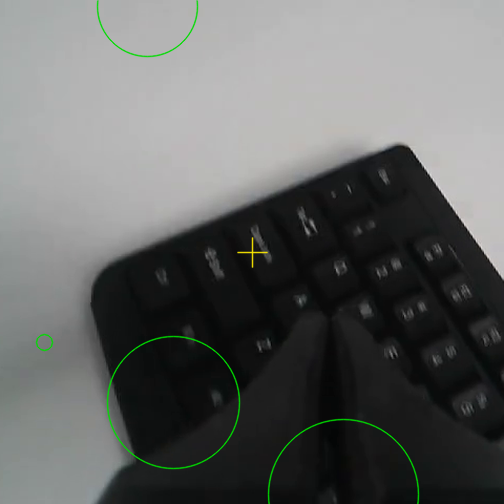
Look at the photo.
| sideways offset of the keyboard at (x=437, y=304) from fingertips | 0.04 m right |
